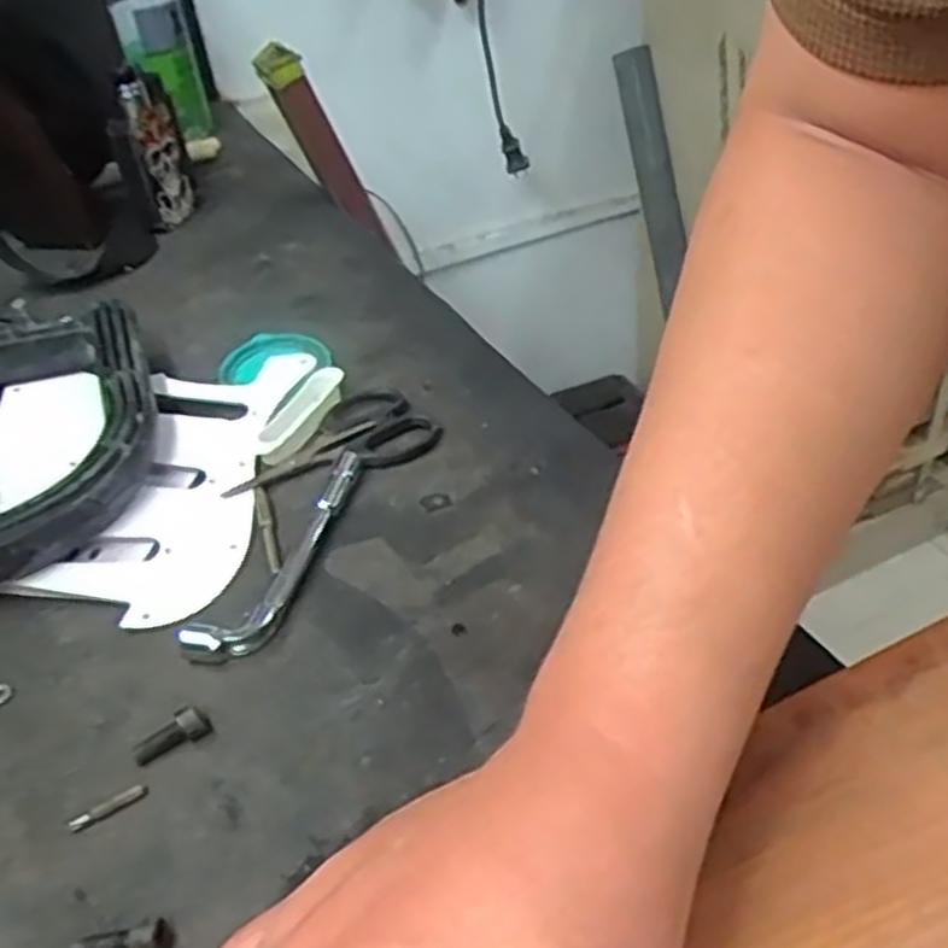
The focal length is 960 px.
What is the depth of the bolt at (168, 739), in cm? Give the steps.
Edge pixels: (132, 752), (208, 716)
True span parallel to the image plane ≈ 3.2 cm
Apparent span = sqrt((208 - 132)^2 + (752 - 716)^2) = 84 px
Depth = focal length * true span / apparent span = 960 * 3.2 / 84 = 36.6 cm
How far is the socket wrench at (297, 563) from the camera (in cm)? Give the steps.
Edge pixels: (362, 465), (187, 657)
True span parallel to the image plane ≈ 11.9 cm
Apparent span = sqrt((362 - 187)^2 + (657 - 465)^2) = 260 px
Depth = focal length * true span / apparent span = 960 * 11.9 / 260 = 43.9 cm
